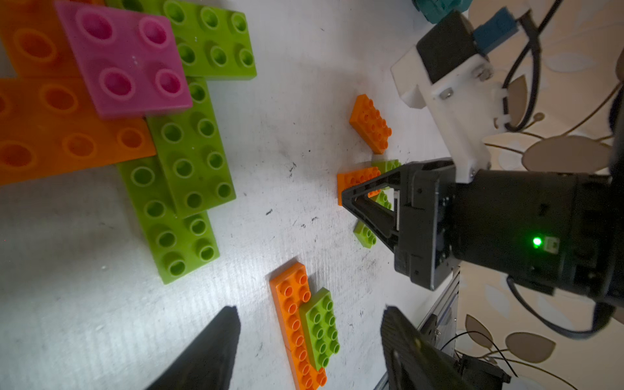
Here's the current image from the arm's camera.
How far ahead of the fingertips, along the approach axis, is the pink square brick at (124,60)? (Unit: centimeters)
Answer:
2.5
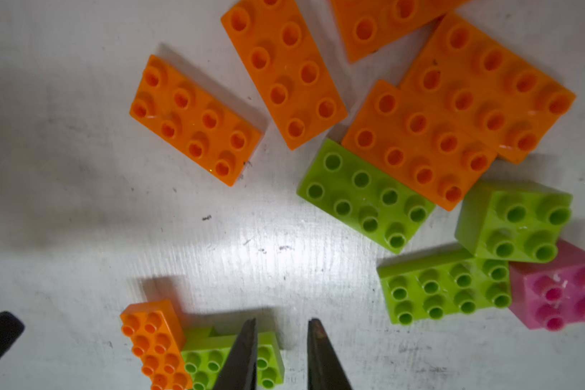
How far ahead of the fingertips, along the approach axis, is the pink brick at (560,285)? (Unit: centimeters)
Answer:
2.2
